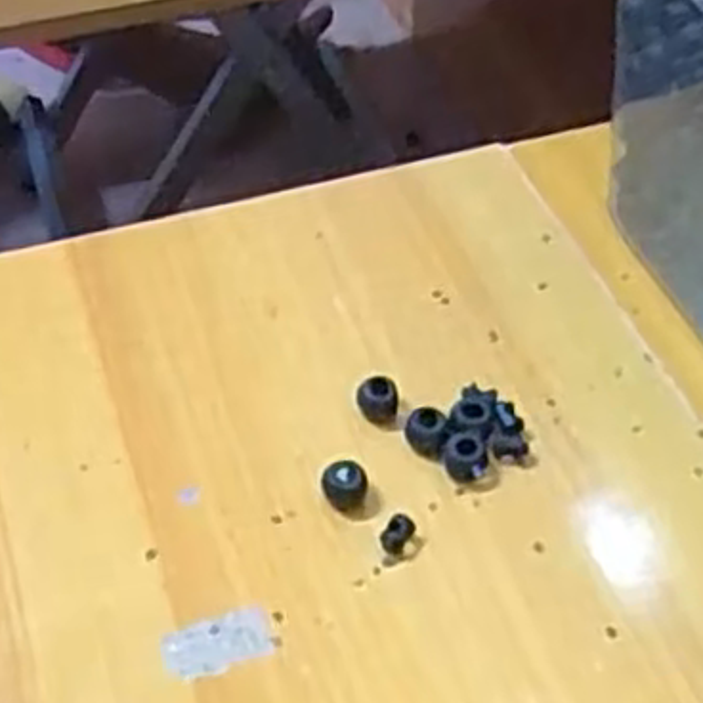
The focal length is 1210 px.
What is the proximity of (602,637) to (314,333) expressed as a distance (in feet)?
0.489

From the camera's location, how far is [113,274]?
0.483 metres

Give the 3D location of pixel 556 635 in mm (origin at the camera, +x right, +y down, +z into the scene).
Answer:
(63, 87, 402)

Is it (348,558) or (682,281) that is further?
(682,281)

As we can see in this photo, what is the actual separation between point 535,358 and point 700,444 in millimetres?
64

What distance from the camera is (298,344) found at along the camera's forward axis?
468 mm

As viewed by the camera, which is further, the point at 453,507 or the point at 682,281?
the point at 682,281

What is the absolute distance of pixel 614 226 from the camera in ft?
1.656

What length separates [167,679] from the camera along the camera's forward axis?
38.1 cm

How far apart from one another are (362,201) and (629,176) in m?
0.109

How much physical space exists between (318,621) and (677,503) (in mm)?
131

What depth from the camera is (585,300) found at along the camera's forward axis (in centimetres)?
48.9

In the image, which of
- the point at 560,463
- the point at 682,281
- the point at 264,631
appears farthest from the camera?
the point at 682,281

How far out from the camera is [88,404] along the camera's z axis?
44.0 cm

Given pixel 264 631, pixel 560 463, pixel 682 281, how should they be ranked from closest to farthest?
pixel 264 631, pixel 560 463, pixel 682 281

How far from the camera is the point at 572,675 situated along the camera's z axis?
394mm

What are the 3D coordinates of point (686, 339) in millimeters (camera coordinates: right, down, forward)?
(127, -6, 481)

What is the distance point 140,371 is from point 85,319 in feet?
0.112

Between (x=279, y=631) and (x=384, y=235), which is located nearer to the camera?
(x=279, y=631)

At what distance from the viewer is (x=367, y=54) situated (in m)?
1.412

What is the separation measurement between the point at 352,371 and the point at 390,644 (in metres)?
0.106

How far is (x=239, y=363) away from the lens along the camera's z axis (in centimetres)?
46.0

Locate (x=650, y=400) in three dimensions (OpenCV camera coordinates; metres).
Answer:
(0.109, 0.016, 0.463)
